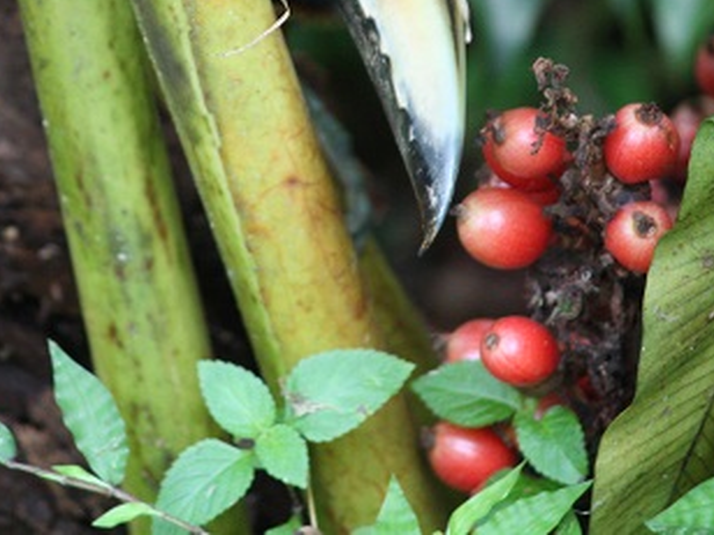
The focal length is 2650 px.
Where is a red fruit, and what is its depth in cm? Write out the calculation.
Position in the image: (504, 228)
Edge pixels: (455, 211), (545, 244)
Size in pixels = sqrt((545 - 455)^2 + (244 - 211)^2) = 96 px
Actual size ≈ 2.9 cm
Depth = focal length * actual size / size in pixels = 2650 * 2.9 / 96 = 80.1 cm
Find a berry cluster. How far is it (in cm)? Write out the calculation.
Position in the image: (569, 255)
Edge pixels: (476, 487), (596, 121)
Size in pixels = sqrt((596 - 476)^2 + (487 - 121)^2) = 385 px
Actual size ≈ 11.6 cm
Depth = focal length * actual size / size in pixels = 2650 * 11.6 / 385 = 79.8 cm
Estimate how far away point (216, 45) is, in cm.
79.7
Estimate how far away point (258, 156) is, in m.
0.808
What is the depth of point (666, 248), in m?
0.754
